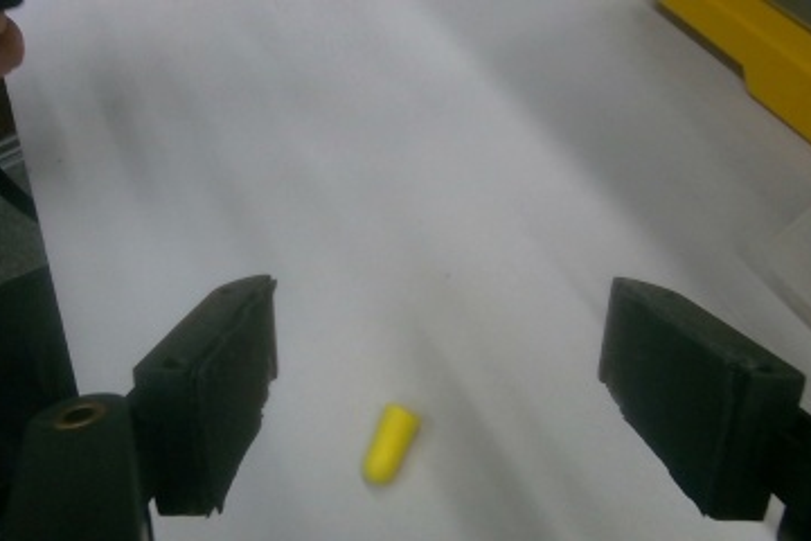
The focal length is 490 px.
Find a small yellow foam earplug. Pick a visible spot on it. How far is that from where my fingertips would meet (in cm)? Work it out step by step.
Where the fingertips would meet: pixel (432, 298), depth ≈ 11.2 cm
Small yellow foam earplug: pixel (390, 442), depth ≈ 15.4 cm
Forward = object depth − fingertip depth = 15.4 − 11.2 = 4.2 cm
Right of the fingertips ≈ -1.0 cm
Down from the fingertips ≈ 4.8 cm
Distance = √(forward² + right² + down²) = √(4.2² + (-1.0)² + 4.8²) = 6.5 cm
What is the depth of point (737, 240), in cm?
18.5
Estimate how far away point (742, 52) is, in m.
0.205
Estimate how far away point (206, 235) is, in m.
0.206
